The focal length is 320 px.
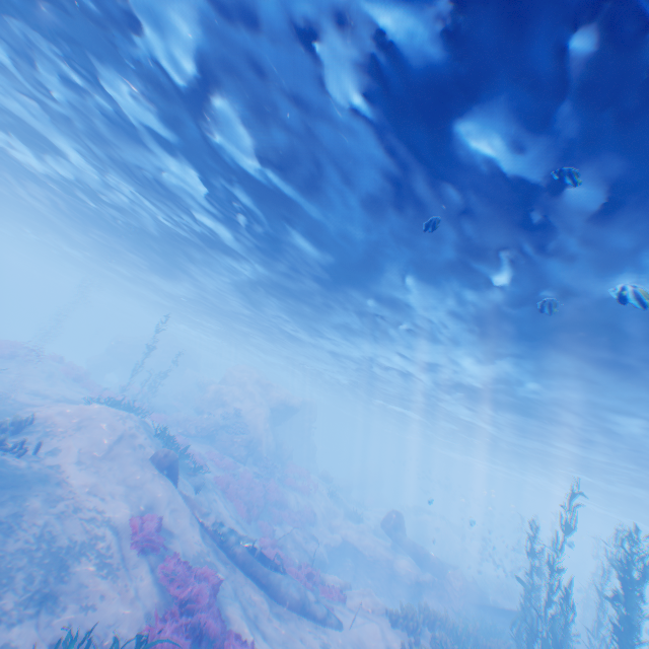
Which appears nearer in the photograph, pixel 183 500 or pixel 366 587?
pixel 183 500

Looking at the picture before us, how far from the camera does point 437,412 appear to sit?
31500 mm

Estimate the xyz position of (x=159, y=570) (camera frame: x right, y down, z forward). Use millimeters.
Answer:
(-5138, 7667, 10117)

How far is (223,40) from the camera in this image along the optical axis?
23.4ft

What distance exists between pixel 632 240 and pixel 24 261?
318 ft

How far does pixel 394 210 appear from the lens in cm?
956

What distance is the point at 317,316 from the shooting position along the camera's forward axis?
21141mm

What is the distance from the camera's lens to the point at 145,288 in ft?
126

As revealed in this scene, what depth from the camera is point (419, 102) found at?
6566mm

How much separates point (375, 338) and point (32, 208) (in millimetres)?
30373

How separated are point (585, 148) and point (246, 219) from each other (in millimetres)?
11257

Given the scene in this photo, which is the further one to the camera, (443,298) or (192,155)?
(443,298)

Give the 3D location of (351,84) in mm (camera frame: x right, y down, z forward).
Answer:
(564, -5038, 6816)

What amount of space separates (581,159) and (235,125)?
841 cm

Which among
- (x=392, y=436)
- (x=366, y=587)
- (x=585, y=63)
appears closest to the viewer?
(x=585, y=63)

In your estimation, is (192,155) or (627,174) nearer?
(627,174)

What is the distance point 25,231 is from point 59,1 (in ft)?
137

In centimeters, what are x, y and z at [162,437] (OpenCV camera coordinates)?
(-834, 583, 1673)

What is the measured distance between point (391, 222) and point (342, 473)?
66.6 m

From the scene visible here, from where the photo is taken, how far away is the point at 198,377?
4556cm

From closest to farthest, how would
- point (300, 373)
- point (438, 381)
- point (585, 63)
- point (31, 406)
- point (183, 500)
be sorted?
1. point (585, 63)
2. point (183, 500)
3. point (31, 406)
4. point (438, 381)
5. point (300, 373)

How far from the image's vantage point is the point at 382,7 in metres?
5.45

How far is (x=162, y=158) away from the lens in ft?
40.3
